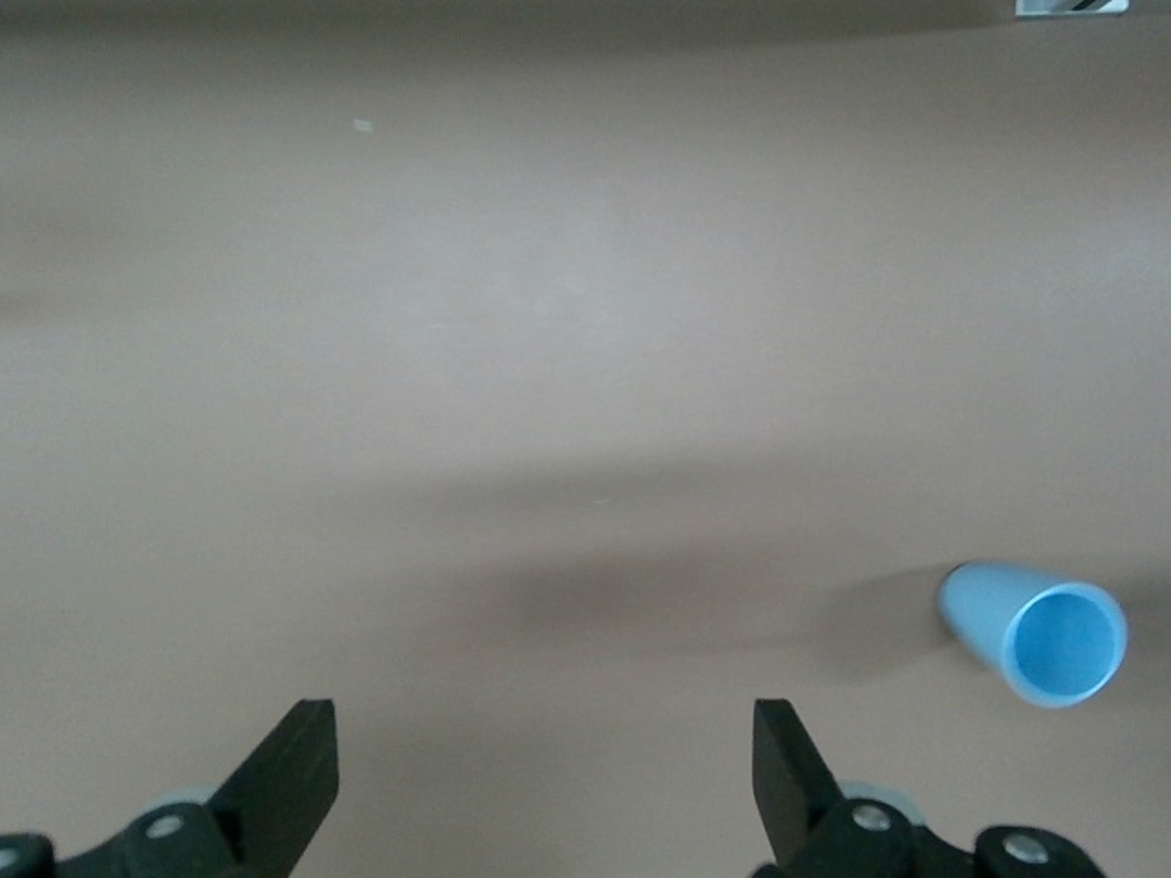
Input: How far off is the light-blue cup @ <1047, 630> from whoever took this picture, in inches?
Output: The camera is 20.3 inches from the light-blue cup @ <1047, 630>.
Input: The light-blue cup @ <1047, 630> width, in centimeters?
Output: Somewhere near 8.2 centimeters.
